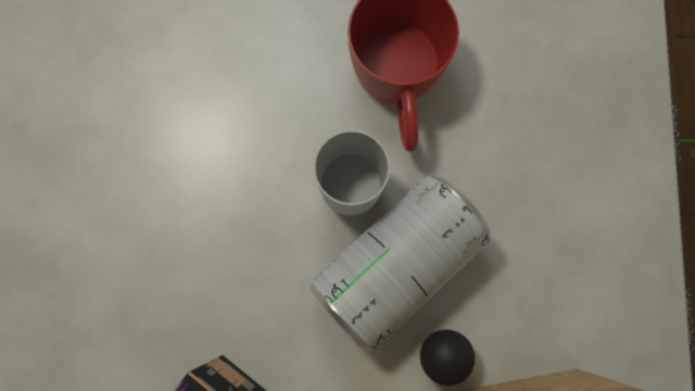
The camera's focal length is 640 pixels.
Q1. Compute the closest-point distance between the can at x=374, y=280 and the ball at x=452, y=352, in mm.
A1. 22 millimeters.

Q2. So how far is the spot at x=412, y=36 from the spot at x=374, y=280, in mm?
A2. 209 millimeters.

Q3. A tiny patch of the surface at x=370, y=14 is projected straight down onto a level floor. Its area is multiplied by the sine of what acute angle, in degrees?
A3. 6°.

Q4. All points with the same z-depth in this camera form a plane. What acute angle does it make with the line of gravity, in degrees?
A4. 81°.

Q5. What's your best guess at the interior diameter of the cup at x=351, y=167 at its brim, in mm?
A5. 49 millimeters.

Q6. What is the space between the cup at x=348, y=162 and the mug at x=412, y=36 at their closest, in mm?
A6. 20 millimeters.

